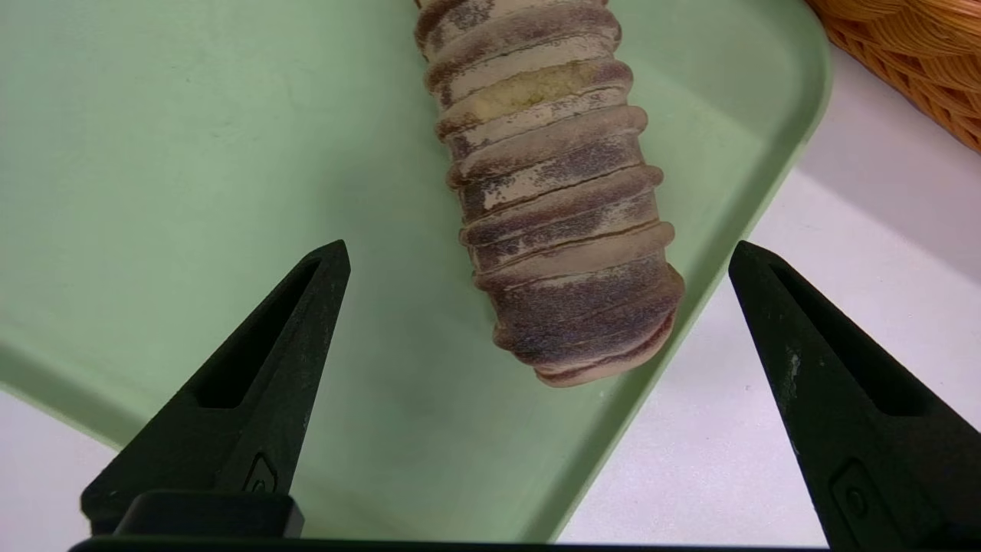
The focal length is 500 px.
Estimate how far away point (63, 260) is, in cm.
18.5
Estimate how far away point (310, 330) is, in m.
0.095
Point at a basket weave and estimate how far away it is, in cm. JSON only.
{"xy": [910, 39], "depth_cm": 15.7}
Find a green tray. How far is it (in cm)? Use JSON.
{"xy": [219, 142], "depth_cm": 18.4}
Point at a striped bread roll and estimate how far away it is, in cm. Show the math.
Location: (567, 236)
Edge pixels: (459, 200), (643, 159)
Size in the image = sqrt((643 - 459)^2 + (200 - 159)^2) = 189 px
Real size: about 6.0 cm
Depth = focal length * real size / size in the image = 500 * 6.0 / 189 = 15.9 cm
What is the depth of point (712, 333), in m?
0.199
